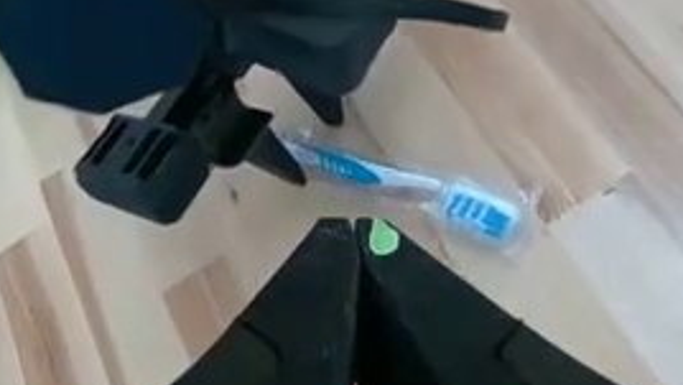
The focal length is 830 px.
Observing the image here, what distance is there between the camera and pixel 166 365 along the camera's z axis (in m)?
0.409

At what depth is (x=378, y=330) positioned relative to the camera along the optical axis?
8.7cm

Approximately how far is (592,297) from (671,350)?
36mm

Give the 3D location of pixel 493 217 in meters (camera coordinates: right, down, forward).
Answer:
(0.068, 0.011, 0.387)

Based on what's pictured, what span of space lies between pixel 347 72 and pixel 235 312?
0.149 metres

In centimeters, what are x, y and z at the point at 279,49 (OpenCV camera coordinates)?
(-2.4, -5.5, 31.2)

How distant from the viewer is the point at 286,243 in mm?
411

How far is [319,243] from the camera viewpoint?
9.8 centimetres

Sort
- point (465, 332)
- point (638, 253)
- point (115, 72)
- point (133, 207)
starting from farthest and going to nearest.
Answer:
1. point (638, 253)
2. point (133, 207)
3. point (115, 72)
4. point (465, 332)

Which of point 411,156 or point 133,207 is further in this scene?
point 411,156

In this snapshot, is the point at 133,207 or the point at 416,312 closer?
the point at 416,312

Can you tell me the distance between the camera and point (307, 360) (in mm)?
69

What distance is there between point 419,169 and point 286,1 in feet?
0.427

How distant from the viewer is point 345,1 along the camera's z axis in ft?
0.996

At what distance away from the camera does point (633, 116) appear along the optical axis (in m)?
0.384

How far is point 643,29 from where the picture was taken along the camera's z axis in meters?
0.396

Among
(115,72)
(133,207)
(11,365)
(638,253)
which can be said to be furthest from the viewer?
(11,365)

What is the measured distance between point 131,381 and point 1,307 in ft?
0.312

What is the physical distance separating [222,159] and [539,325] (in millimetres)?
152

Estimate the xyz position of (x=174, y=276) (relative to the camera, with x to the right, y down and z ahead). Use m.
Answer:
(-0.086, 0.042, 0.423)

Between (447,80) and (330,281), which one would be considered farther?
(447,80)

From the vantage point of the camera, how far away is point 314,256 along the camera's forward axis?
93 millimetres
